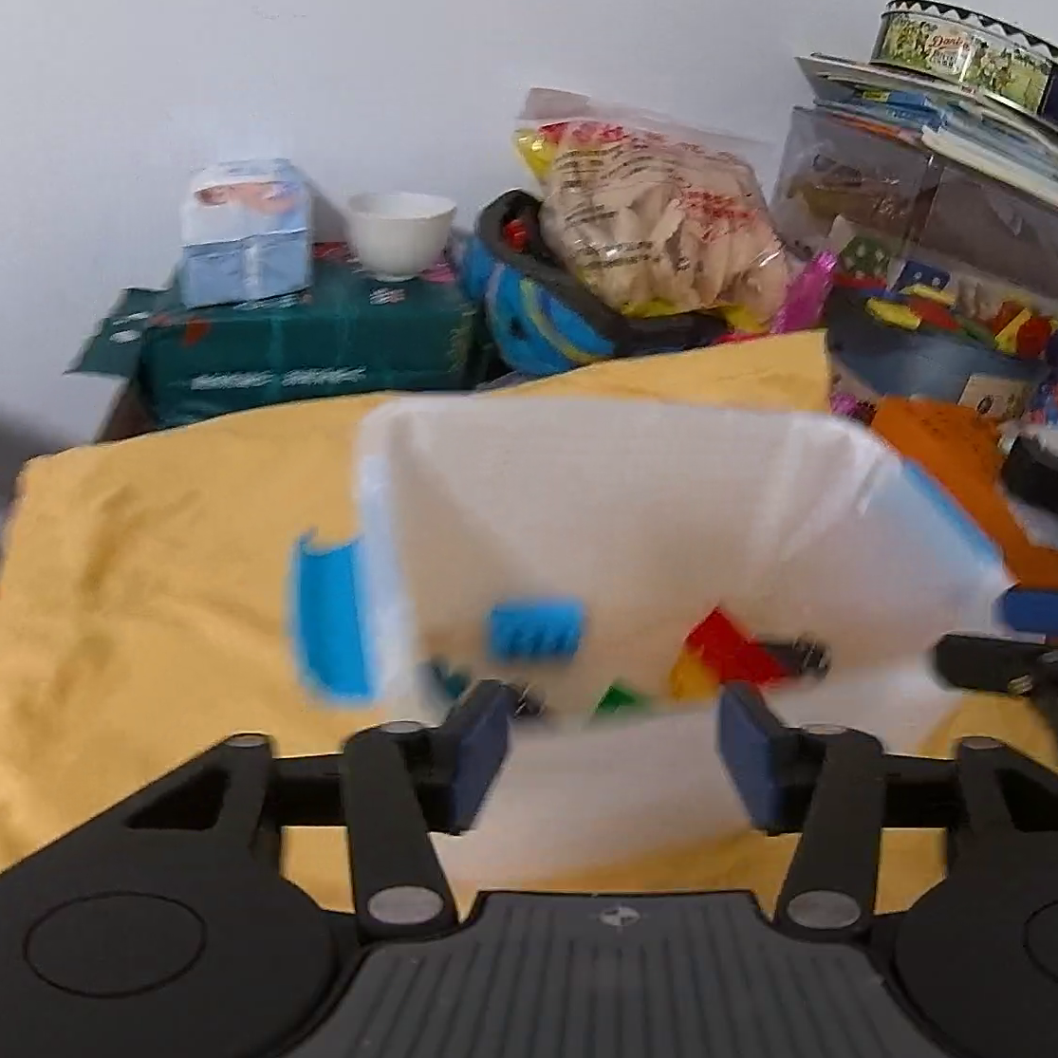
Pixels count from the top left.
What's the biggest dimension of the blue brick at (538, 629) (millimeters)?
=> 52
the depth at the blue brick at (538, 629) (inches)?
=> 14.4
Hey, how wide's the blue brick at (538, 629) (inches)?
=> 1.3
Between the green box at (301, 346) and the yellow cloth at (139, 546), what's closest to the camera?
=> yellow cloth
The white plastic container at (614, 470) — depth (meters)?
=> 0.346
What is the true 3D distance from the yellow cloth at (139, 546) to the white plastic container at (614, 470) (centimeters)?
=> 27.0
